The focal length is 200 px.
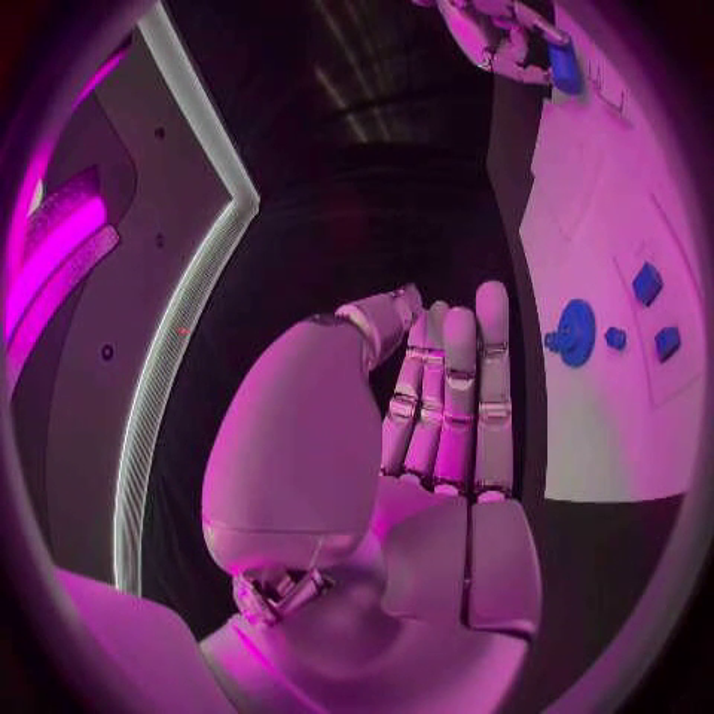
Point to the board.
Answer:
(595, 222)

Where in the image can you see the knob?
[574,329]

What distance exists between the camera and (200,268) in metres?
1.50
